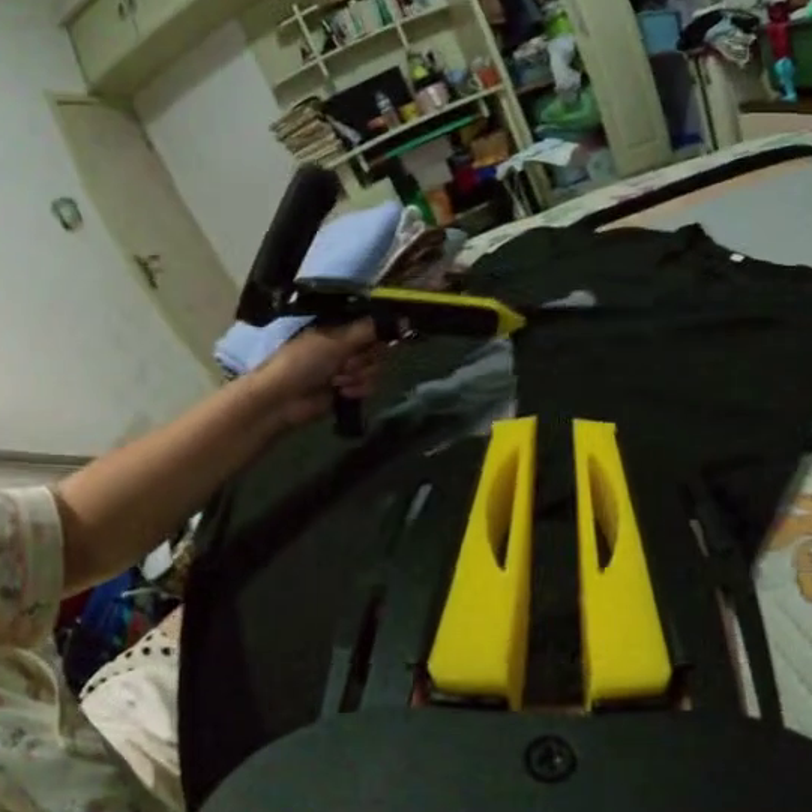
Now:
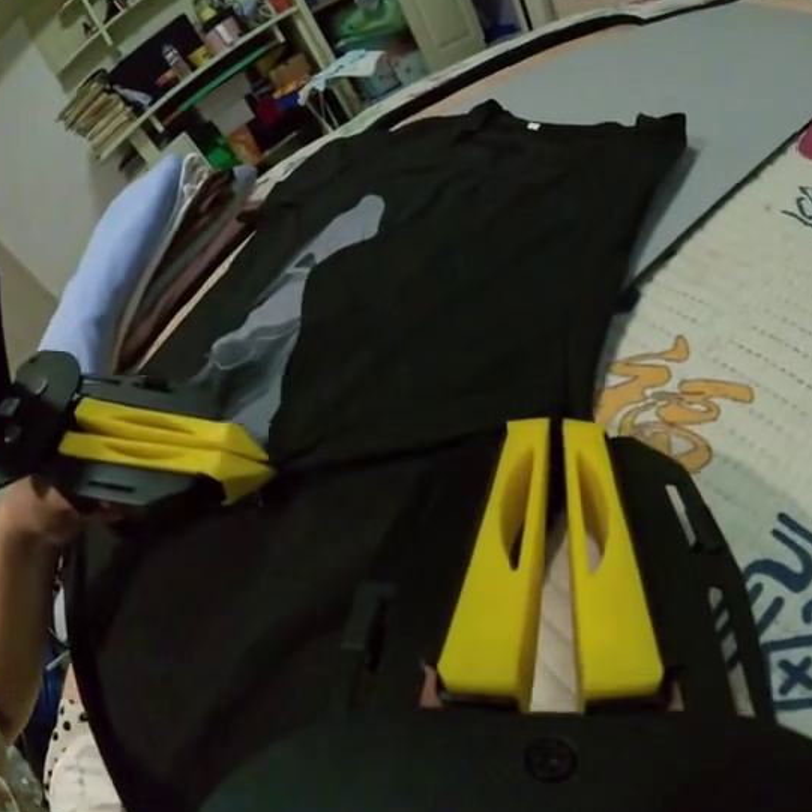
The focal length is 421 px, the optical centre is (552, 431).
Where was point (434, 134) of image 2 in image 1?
[640, 246]
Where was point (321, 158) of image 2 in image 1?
[529, 241]
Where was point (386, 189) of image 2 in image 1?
[595, 290]
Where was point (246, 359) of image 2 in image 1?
[453, 409]
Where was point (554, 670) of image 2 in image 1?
hidden
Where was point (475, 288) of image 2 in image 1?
[685, 405]
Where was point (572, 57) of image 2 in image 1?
[765, 188]
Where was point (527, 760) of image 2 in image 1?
on the gripper
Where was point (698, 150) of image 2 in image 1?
out of view
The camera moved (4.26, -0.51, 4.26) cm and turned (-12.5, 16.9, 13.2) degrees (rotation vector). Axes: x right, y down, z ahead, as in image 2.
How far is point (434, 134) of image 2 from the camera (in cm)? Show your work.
Same point in image 1: (640, 246)
Lens distortion: too large to triangulate
Estimated depth ≈ 42.3 cm
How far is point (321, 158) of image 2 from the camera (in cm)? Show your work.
Same point in image 1: (529, 241)
Lens distortion: too large to triangulate
Estimated depth ≈ 53.3 cm
